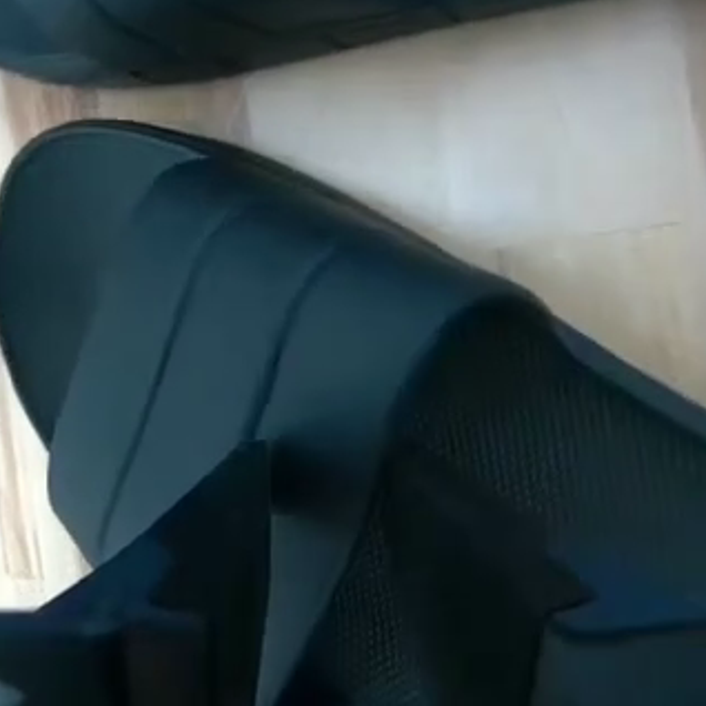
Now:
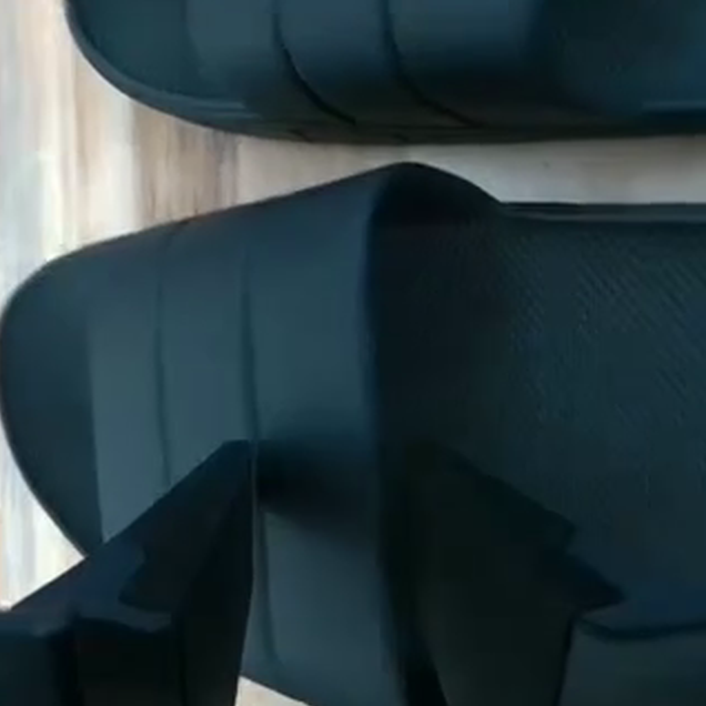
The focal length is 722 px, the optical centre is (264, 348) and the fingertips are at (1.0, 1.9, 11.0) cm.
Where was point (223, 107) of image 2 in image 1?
[66, 59]
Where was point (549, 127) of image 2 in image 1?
[337, 23]
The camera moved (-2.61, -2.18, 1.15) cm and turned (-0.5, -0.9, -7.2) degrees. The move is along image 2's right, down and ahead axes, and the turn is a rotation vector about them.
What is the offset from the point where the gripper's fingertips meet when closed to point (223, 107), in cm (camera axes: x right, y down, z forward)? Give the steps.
Same point in image 1: (66, 59)
Lens distortion: small
Without the rotation = (66, 59) rotated by (0.5, 0.9, 7.2) degrees = (116, 31)
Disparity in x = 116 - 223 = -107 px
Pixels from centre = 116 - 264 = -148 px
Depth = (focal length * move right - pixels from centre * move ahead) / disparity = (722 * (-2.61) - (-148) * 1.15) / (-107) = (-1884.42 - (-170.2)) / (-107) = -1714.22 / (-107) = 16.0 cm
Right of the camera = (x - centre x) * depth / focal length = (223 - 264) * 16.0 / 722 = -0.9 cm
Down from the camera = (y - centre y) * depth / focal length = (107 - 348) * 16.0 / 722 = -5.3 cm
Offset = (right, down, depth) - fingertips = (-0.9, -5.3, 16.0) - (1.0, 1.9, 11.0) = (-1.9, -7.2, 5.0) cm
If I closed now, would that point be between the fingertips? no
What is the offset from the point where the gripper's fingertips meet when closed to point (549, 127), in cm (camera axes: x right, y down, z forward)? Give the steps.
Same point in image 1: (337, 23)
Lens distortion: small
Without the rotation = (337, 23) rotated by (0.5, 0.9, 7.2) degrees = (390, 27)
Disparity in x = 390 - 549 = -159 px
Pixels from centre = 390 - 264 = 126 px
Depth = (focal length * move right - pixels from centre * move ahead) / disparity = (722 * (-2.61) - 126 * 1.15) / (-159) = (-1884.42 - 144.9) / (-159) = -2029.32 / (-159) = 12.8 cm
Right of the camera = (x - centre x) * depth / focal length = (549 - 264) * 12.8 / 722 = 5.1 cm
Down from the camera = (y - centre y) * depth / focal length = (127 - 348) * 12.8 / 722 = -3.9 cm
Offset = (right, down, depth) - fingertips = (5.1, -3.9, 12.8) - (1.0, 1.9, 11.0) = (4.1, -5.8, 1.8) cm
If I closed now, would that point be between the fingertips? no
